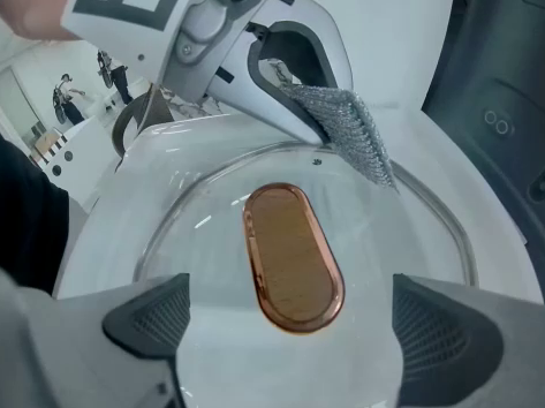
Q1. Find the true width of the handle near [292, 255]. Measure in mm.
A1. about 35 millimeters

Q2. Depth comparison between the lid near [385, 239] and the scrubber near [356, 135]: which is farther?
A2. the lid

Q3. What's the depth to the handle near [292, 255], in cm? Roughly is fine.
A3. about 7 centimeters

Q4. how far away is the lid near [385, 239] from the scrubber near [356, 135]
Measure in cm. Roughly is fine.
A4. about 11 centimeters

